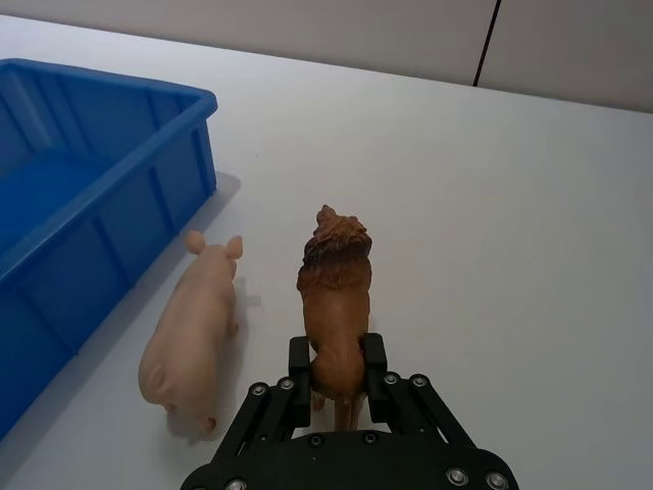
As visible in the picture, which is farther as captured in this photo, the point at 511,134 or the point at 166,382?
the point at 511,134

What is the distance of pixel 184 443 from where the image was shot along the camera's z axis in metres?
0.181

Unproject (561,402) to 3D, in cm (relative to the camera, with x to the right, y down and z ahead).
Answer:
(11.9, 7.9, 20.0)

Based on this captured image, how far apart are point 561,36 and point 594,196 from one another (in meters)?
0.196

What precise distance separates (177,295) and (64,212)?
0.208 ft

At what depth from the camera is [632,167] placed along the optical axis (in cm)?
35.2

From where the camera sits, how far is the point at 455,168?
0.343 meters

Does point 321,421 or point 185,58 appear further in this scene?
point 185,58

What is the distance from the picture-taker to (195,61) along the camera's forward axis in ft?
1.599

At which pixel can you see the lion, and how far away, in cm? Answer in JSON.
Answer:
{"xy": [335, 295], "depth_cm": 16.5}

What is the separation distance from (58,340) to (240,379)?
90 mm

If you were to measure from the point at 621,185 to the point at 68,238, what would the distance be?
0.399 meters

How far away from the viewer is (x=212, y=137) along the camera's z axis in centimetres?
36.9

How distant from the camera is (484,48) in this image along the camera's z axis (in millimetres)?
438

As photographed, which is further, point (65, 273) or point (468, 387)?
point (468, 387)

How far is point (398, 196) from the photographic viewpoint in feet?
1.034

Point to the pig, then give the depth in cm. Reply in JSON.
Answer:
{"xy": [193, 316], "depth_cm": 16.9}

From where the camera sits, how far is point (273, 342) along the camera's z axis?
0.221 metres

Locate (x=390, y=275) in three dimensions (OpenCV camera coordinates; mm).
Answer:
(42, 19, 258)
